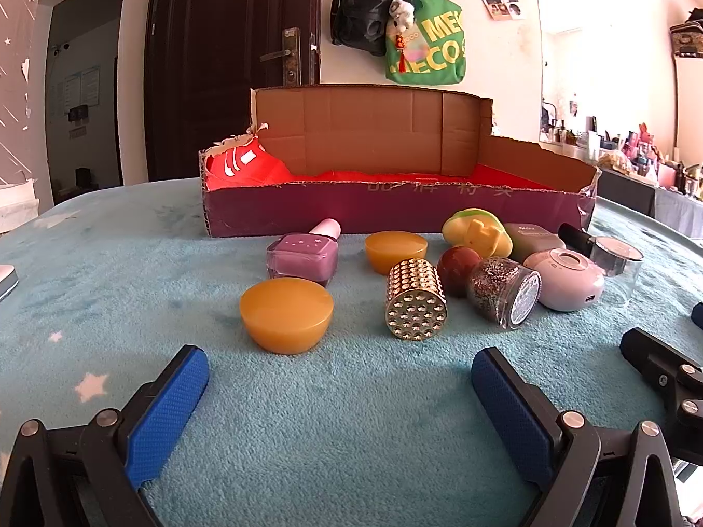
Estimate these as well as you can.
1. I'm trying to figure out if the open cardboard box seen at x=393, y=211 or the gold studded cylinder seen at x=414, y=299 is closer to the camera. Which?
The gold studded cylinder.
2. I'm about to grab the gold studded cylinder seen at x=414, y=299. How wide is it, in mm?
Approximately 23 millimeters.
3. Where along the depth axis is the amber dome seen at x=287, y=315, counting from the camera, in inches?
Approximately 4.6 inches.
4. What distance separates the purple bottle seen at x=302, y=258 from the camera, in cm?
Approximately 16.4 centimeters.
